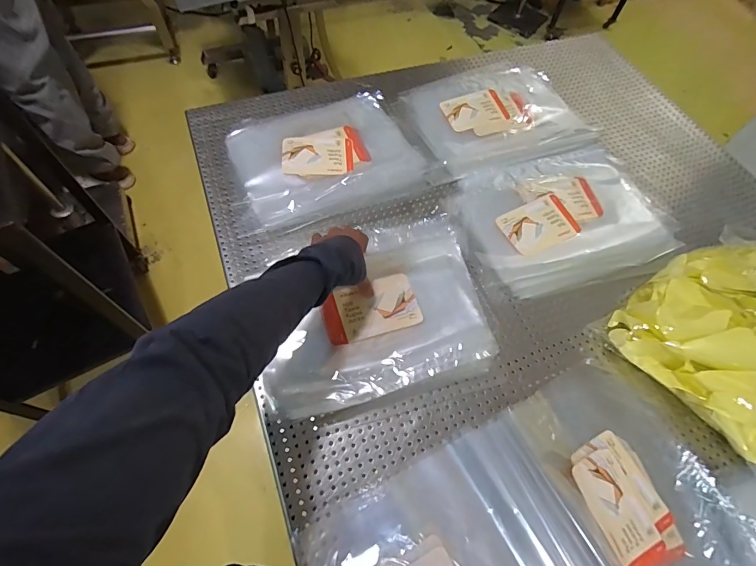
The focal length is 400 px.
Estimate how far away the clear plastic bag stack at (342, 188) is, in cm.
74.3
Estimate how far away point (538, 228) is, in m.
0.668
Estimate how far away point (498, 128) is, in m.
0.802
